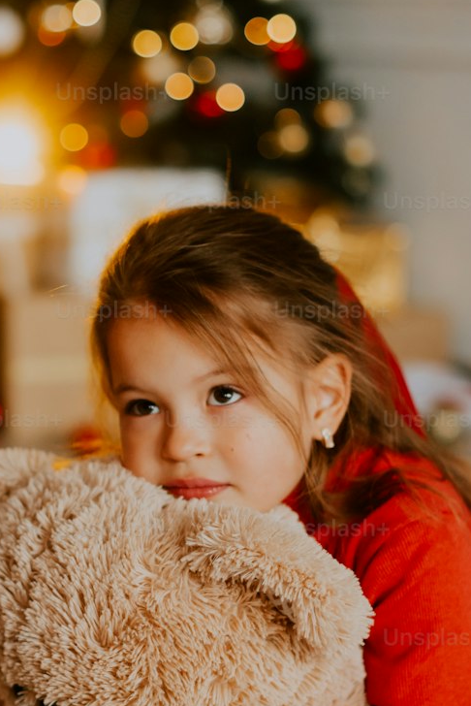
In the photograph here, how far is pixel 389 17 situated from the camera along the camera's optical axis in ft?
11.1

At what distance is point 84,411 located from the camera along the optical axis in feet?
9.33

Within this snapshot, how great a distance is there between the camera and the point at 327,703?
0.91 meters

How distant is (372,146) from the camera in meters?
3.46

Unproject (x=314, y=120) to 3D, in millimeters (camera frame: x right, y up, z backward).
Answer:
(181, 535, -3305)

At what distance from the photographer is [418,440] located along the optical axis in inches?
45.1

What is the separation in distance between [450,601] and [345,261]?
1.90 feet

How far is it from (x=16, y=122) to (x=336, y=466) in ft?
6.70

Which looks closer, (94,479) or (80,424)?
(94,479)

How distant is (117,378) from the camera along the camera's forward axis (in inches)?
40.8

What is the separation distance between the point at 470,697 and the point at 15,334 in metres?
1.91

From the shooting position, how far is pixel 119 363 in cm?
102

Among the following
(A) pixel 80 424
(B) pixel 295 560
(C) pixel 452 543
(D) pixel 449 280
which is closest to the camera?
(B) pixel 295 560

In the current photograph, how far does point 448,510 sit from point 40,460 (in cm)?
30

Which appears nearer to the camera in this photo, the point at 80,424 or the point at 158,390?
the point at 158,390

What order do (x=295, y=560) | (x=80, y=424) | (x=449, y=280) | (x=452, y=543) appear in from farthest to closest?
(x=449, y=280), (x=80, y=424), (x=452, y=543), (x=295, y=560)

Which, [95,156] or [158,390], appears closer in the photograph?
[158,390]

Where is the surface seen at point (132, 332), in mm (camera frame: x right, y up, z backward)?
(-75, 15, -1014)

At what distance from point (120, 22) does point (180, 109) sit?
0.24 metres

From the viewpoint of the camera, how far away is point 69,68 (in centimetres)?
318

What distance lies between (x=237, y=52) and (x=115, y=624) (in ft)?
8.34

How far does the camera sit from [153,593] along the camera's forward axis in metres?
0.84

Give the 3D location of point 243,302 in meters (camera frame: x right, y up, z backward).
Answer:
(0.01, 0.04, -1.02)
